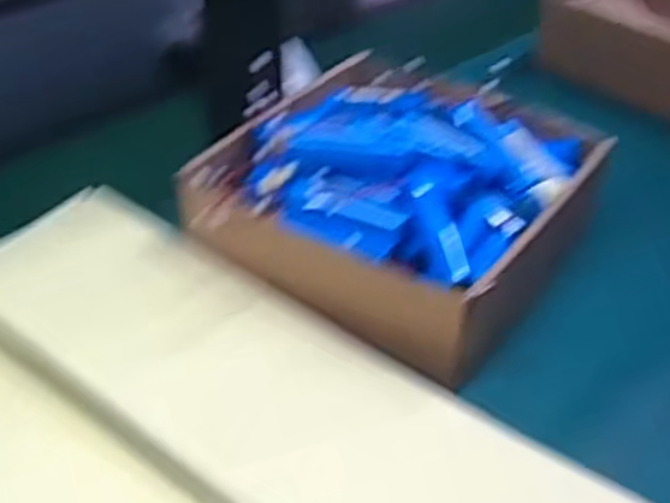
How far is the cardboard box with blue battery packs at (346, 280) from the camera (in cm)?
58.1
